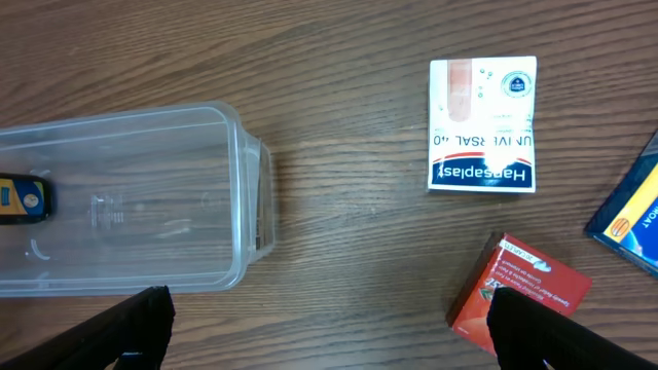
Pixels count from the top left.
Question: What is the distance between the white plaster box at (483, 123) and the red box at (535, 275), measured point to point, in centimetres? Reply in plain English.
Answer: The distance from the white plaster box at (483, 123) to the red box at (535, 275) is 12.1cm.

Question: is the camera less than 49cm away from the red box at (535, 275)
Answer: yes

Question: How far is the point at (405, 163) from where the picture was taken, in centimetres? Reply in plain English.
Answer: From where the picture was taken, the point at (405, 163) is about 30.5cm away.

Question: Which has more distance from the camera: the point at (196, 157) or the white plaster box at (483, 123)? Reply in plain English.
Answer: Of the pair the white plaster box at (483, 123) and the point at (196, 157), the one farther out is the point at (196, 157).

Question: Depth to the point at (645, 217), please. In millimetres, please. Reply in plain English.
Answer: The distance between the lens and the point at (645, 217) is 241mm.

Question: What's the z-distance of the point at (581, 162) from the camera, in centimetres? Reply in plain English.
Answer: The point at (581, 162) sits 27.6cm from the camera.

